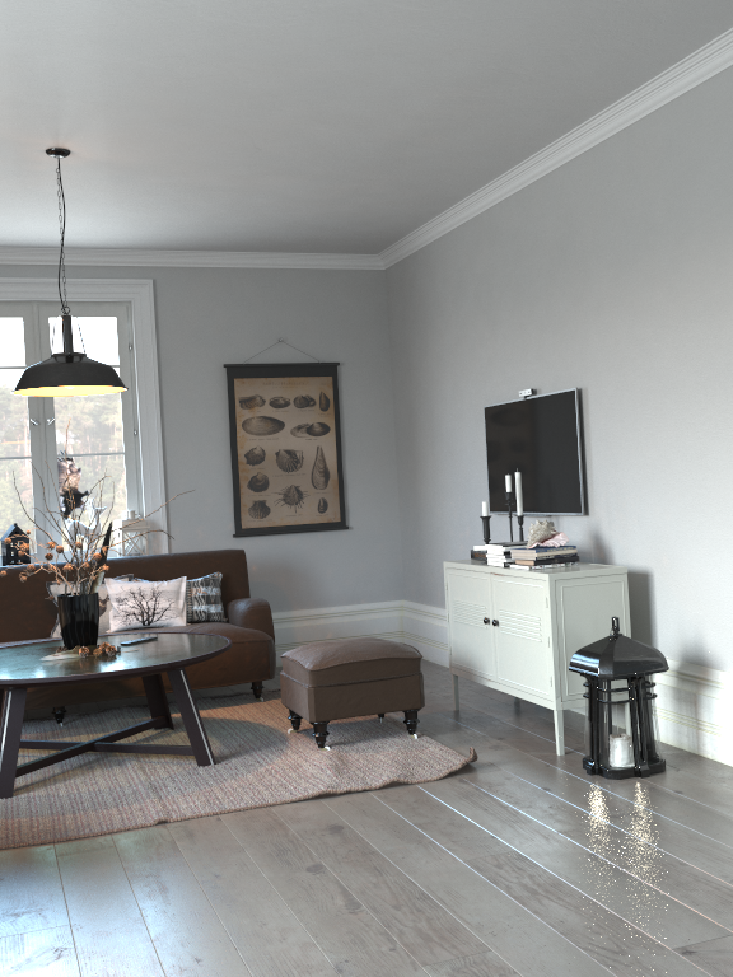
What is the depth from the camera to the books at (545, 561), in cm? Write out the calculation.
Edge pixels: (512, 564), (578, 560)
True span parallel to the image plane ≈ 29.8 cm
Apparent span = sqrt((578 - 512)^2 + (564 - 560)^2) = 66 px
Focal length ≈ 1130 px
Depth = focal length * true span / apparent span = 1130 * 29.8 / 66 = 510.2 cm
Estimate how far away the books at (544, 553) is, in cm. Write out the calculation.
Edge pixels: (511, 553), (577, 552)
True span parallel to the image plane ≈ 29.8 cm
Apparent span = sqrt((577 - 511)^2 + (553 - 552)^2) = 66 px
Depth = focal length * true span / apparent span = 1130 * 29.8 / 66 = 510.2 cm
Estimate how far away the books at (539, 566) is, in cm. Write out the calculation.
Edge pixels: (508, 566), (576, 566)
True span parallel to the image plane ≈ 30.7 cm
Apparent span = 576 - 508 = 68 px
Depth = focal length * true span / apparent span = 1130 * 30.7 / 68 = 510.2 cm
